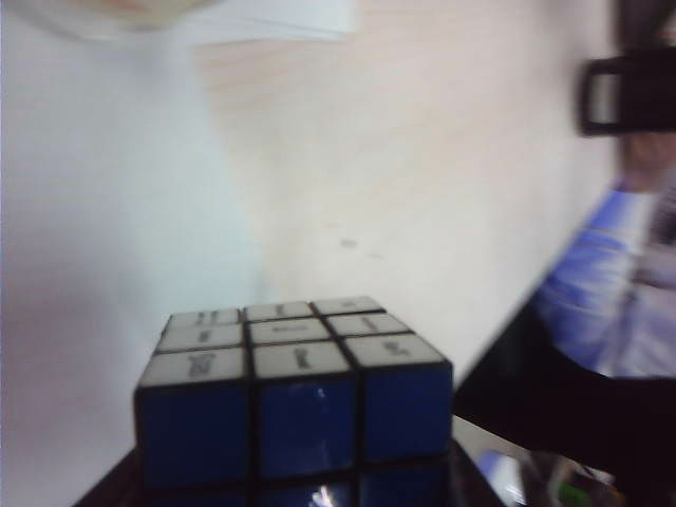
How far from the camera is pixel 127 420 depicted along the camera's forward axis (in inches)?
6.56

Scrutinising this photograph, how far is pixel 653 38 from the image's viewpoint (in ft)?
1.692

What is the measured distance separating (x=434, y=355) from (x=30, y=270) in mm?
118

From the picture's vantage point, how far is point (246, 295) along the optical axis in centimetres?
19.8

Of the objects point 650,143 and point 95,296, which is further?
point 650,143

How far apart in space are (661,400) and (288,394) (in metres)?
0.770

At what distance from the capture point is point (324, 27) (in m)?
0.209

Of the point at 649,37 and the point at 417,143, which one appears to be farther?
the point at 649,37

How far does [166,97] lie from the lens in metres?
0.161

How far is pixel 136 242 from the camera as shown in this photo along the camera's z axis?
0.527ft

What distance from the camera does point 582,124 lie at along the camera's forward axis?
0.453m

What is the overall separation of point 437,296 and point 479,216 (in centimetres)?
7.1

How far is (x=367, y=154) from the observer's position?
24.3 centimetres

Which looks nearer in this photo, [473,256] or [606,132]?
[473,256]

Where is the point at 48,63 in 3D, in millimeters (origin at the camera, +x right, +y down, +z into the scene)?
(-84, -54, 135)

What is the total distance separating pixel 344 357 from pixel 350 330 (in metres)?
0.019

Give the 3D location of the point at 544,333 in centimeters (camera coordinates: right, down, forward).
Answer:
(31.7, 12.6, 77.2)

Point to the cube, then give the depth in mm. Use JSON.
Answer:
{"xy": [301, 401], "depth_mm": 83}
